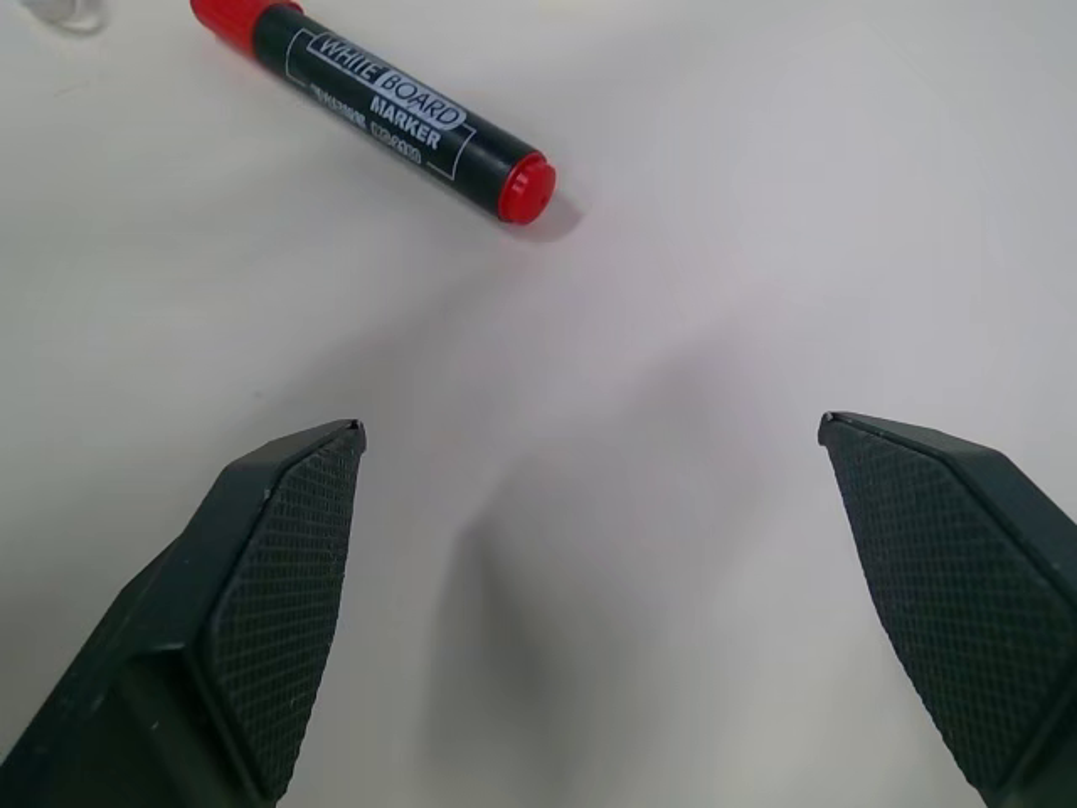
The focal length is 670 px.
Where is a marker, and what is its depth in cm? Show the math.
Position in the image: (376, 106)
Edges: (354, 125), (392, 66)
Size in pixels = sqrt((392 - 354)**2 + (125 - 66)**2) = 70 px
True size ~ 1.6 cm
Distance = focal length * true size / size in pixels = 670 * 1.6 / 70 = 15.3 cm
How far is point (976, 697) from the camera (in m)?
0.067
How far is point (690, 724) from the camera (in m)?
0.110
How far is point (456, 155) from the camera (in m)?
0.150
